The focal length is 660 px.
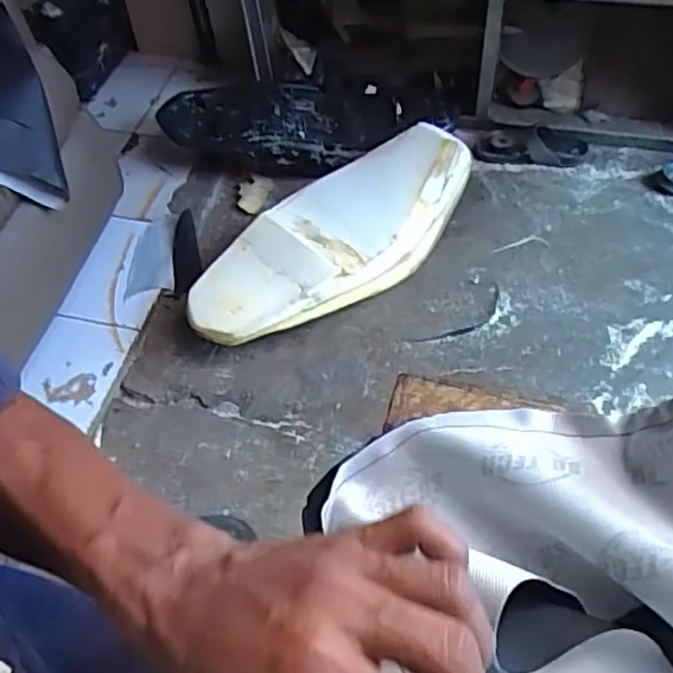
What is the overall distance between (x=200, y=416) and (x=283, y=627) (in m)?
1.034

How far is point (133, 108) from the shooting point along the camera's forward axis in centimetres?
170.1

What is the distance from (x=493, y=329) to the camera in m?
1.336

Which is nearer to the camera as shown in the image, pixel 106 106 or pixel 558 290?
pixel 558 290

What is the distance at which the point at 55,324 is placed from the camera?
1.333 m

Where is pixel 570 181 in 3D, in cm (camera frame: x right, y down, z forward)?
(55.7, -37.1, 155.4)

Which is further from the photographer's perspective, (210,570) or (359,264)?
(359,264)

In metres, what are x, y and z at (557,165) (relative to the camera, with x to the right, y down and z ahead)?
(0.533, -0.413, 1.575)

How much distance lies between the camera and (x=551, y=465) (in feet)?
1.204

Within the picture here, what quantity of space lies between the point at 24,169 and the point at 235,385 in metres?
0.529

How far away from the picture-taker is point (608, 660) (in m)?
0.341

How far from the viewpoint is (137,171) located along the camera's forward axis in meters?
1.566

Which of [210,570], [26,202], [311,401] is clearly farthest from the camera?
[311,401]

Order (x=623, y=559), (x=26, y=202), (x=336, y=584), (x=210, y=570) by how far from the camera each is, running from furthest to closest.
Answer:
(x=26, y=202), (x=623, y=559), (x=210, y=570), (x=336, y=584)

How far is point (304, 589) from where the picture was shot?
9.76 inches

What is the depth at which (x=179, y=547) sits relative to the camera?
0.977ft

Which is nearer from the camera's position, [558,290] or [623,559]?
[623,559]

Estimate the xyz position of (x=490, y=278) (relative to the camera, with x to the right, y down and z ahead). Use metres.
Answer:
(0.329, -0.125, 1.400)

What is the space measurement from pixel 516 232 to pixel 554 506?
3.917ft

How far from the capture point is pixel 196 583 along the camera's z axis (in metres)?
0.277

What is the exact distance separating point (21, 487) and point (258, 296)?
943 mm

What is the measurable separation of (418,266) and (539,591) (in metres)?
1.090

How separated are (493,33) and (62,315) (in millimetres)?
1170
